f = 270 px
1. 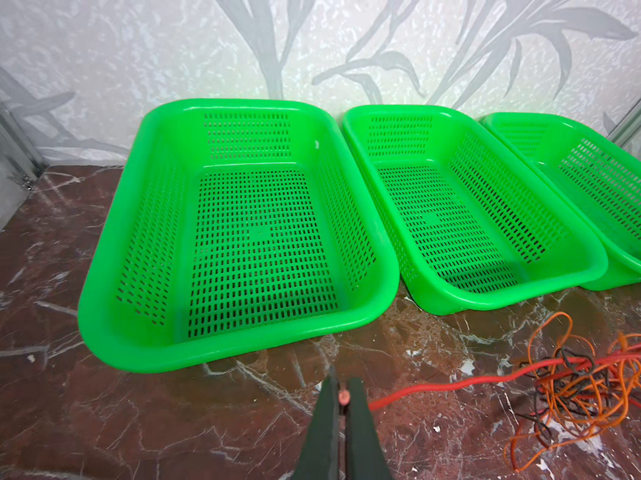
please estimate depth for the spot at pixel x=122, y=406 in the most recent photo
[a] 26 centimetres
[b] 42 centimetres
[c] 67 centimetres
[a]
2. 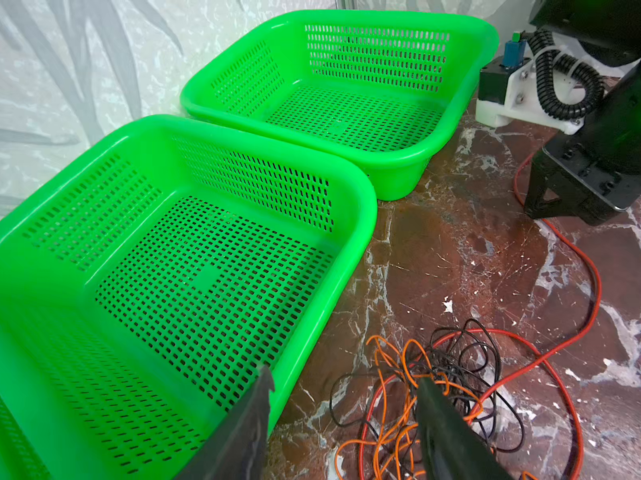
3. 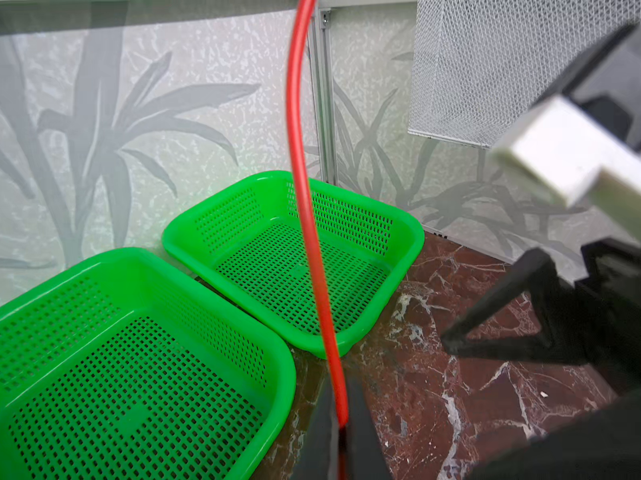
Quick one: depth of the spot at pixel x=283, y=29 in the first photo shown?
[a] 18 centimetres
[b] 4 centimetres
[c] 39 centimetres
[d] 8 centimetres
[c]
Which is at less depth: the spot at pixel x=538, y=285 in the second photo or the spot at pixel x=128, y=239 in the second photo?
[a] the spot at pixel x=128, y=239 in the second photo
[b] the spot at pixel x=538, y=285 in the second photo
[b]
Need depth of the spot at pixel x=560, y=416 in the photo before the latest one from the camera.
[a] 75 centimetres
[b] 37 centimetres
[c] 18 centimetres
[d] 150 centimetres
[c]
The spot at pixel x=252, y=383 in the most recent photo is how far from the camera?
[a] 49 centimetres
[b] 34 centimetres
[b]
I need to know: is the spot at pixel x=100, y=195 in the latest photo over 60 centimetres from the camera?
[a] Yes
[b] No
[b]
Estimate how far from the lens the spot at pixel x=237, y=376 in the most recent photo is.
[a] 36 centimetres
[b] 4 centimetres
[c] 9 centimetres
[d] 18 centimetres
[a]
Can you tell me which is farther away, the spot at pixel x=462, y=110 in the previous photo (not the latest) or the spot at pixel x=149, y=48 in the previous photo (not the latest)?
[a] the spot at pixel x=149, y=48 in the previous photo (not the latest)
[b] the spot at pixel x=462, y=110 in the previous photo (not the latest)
[a]
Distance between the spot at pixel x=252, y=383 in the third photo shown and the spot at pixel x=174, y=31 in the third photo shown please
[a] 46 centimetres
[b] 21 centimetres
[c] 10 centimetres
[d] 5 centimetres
[a]
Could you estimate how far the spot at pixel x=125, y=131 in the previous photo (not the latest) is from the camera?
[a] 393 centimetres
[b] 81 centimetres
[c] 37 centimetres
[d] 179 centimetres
[c]
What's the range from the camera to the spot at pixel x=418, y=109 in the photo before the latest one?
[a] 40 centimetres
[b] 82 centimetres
[a]
